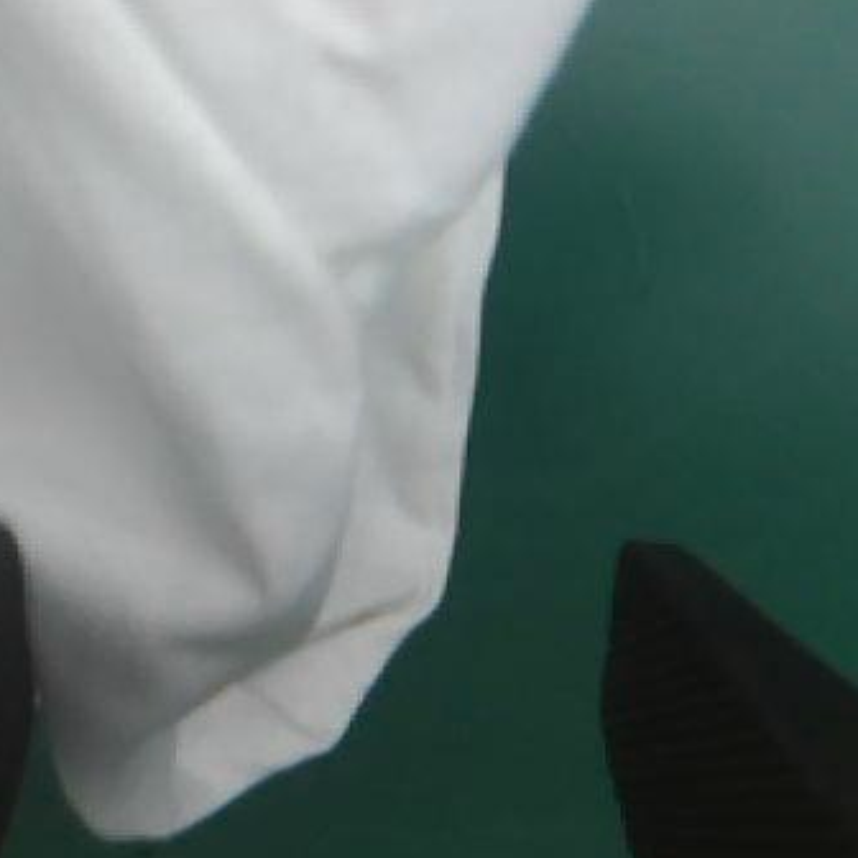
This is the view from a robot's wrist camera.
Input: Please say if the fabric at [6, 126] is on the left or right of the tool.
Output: Left.
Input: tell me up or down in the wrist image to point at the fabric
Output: Up.
